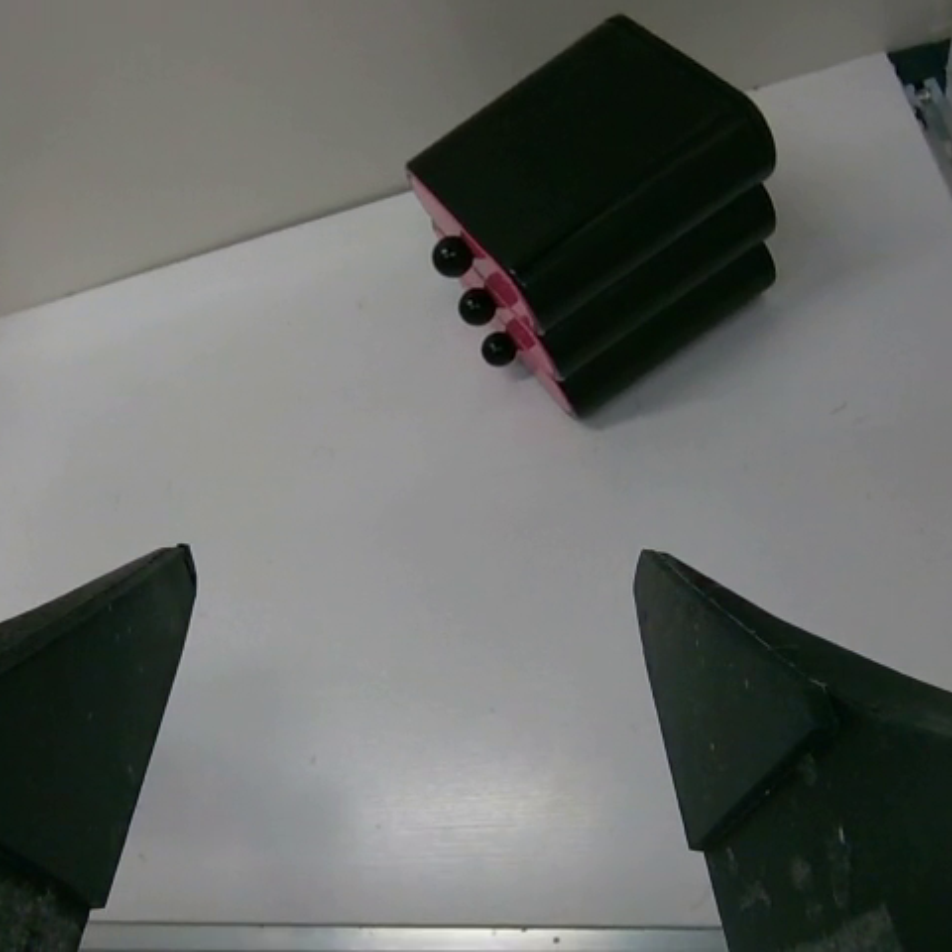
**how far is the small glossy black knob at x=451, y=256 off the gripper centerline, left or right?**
1.1 centimetres right

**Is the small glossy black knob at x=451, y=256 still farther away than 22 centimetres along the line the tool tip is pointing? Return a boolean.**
true

